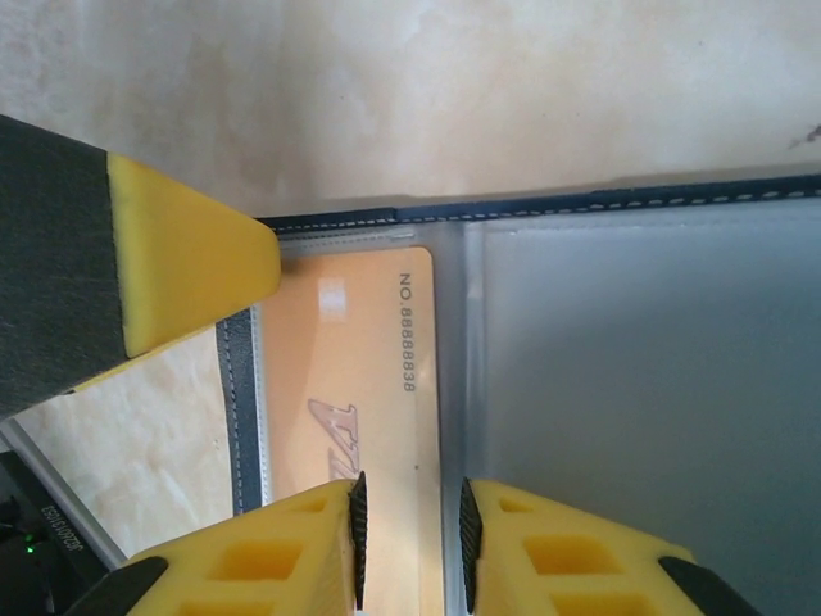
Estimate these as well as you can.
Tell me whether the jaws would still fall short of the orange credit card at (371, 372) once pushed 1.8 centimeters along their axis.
Yes.
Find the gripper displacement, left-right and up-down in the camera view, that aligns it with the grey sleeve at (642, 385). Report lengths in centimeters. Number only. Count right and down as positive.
[4, -2]
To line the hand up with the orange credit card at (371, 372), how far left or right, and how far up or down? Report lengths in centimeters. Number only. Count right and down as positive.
[-1, -1]
